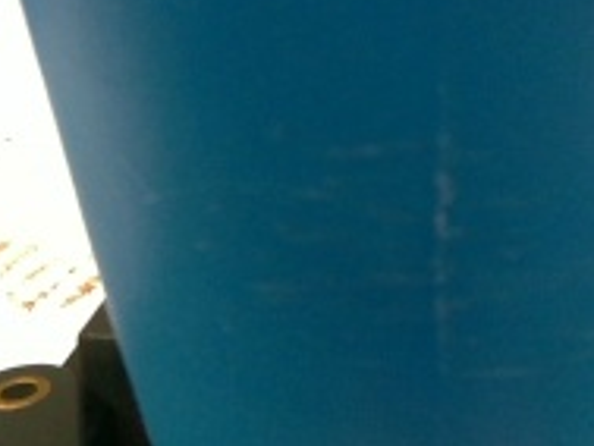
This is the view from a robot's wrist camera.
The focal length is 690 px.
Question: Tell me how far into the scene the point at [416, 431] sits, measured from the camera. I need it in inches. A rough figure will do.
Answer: The point at [416, 431] sits about 2in away.

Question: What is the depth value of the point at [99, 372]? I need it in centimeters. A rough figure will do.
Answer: Roughly 8cm.

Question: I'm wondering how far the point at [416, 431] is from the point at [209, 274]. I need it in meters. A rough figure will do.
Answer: Somewhere around 0.02m.

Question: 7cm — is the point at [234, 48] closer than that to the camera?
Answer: Yes

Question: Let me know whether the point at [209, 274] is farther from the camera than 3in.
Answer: No

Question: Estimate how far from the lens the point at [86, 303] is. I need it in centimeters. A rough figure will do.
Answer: The point at [86, 303] sits about 22cm away.

